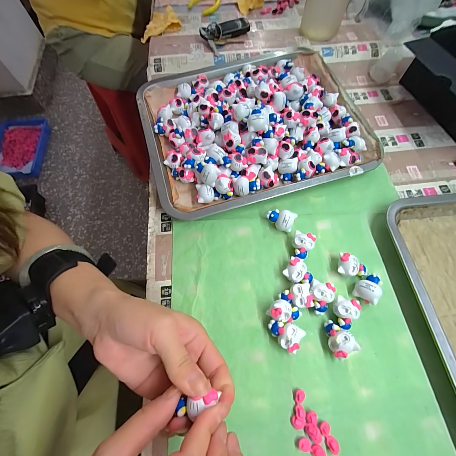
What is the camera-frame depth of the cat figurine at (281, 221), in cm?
29.4
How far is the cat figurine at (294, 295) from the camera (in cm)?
25.7
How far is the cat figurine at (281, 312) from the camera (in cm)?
24.6
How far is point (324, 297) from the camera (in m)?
0.25
